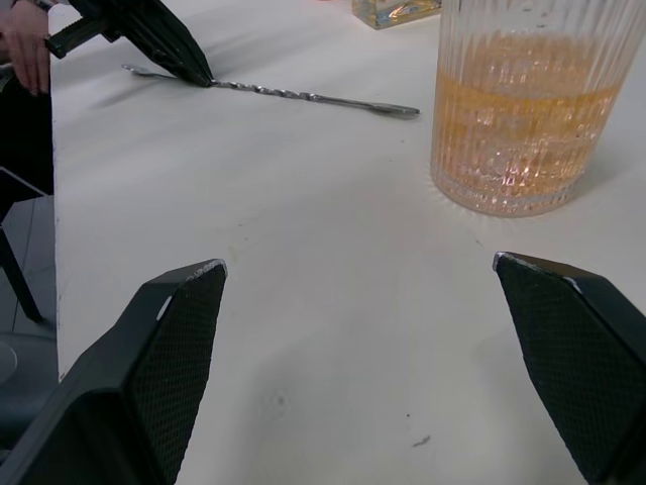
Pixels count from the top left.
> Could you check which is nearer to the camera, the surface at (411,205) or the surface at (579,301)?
the surface at (579,301)
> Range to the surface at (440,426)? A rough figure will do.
11 cm
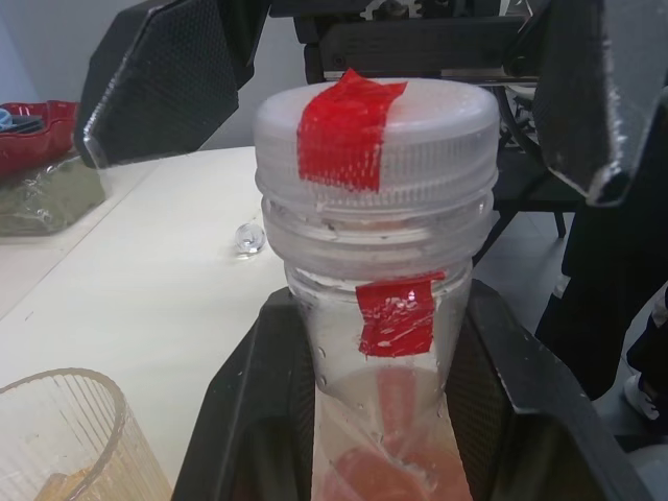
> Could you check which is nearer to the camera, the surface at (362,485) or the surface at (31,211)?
the surface at (362,485)
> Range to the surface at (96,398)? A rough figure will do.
15 cm
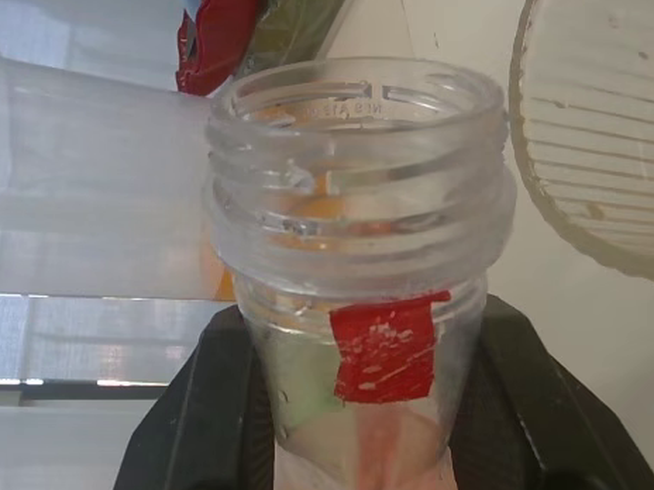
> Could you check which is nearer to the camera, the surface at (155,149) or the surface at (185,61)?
the surface at (155,149)
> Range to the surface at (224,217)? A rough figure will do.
7 cm
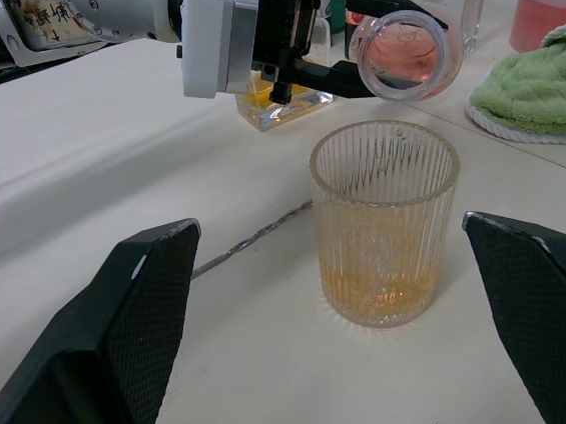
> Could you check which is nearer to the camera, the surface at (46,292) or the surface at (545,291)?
the surface at (545,291)
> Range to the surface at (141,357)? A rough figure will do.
7 cm
